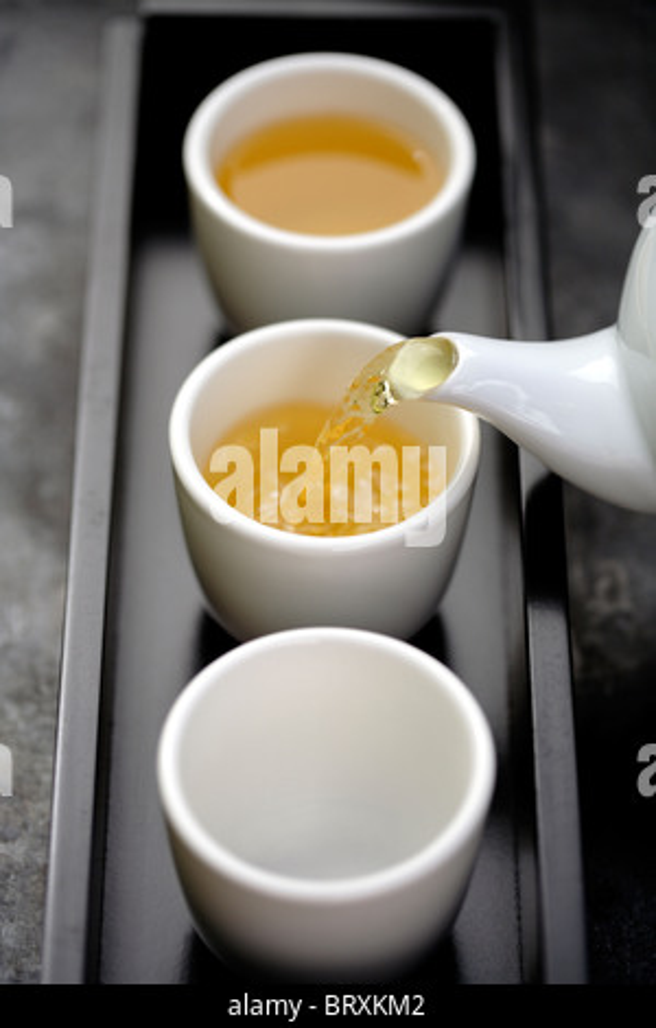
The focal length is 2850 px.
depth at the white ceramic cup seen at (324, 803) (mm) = 685
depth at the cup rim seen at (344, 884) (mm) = 608
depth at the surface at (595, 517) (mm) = 841
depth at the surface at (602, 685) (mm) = 789
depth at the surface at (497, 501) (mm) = 766
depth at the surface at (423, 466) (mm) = 723
